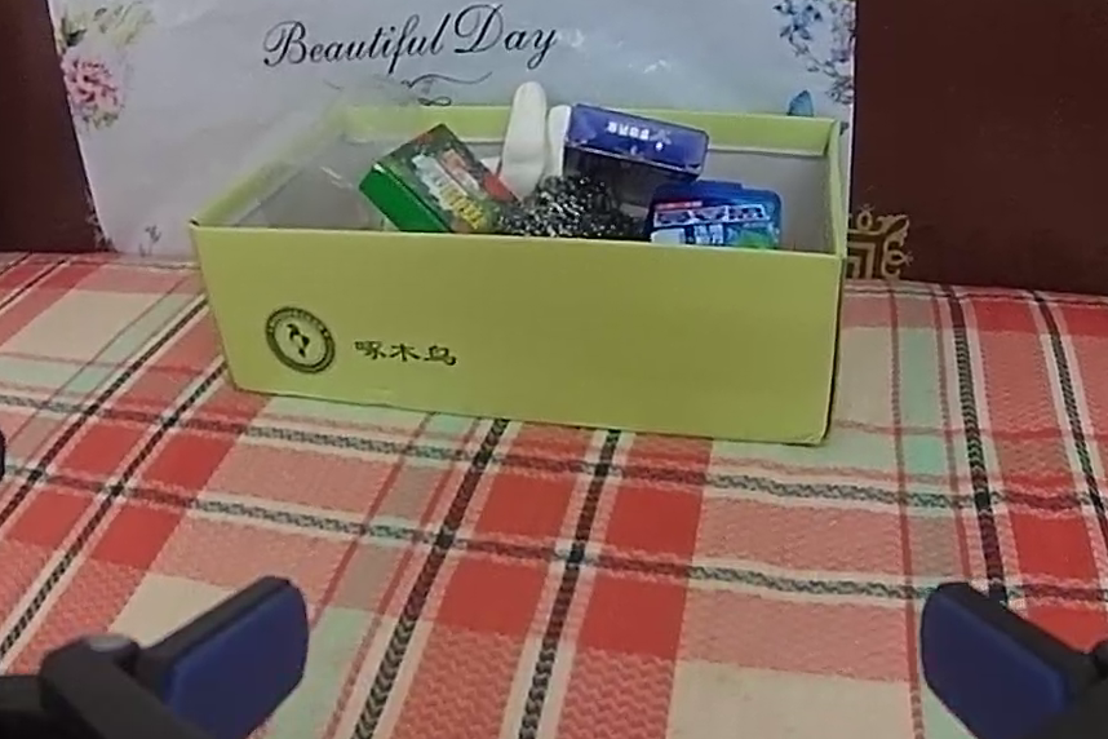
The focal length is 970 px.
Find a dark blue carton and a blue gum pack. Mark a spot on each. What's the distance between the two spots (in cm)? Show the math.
Dark blue carton: at (634, 136), depth ≈ 37.3 cm
Blue gum pack: at (718, 220), depth ≈ 37.9 cm
Difference in the image plane ≈ 4.7 cm
Depth difference = 37.9 − 37.3 = 0.6 cm
Straight-line distance = √(difference in the image plane² + depth difference²) = √(4.7² + 0.6²) = 4.7 cm
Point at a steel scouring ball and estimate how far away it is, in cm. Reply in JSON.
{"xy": [575, 199], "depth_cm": 40.6}
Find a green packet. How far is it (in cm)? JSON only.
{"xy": [431, 181], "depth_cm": 42.3}
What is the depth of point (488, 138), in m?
0.512
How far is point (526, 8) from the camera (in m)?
0.478
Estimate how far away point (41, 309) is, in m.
0.519
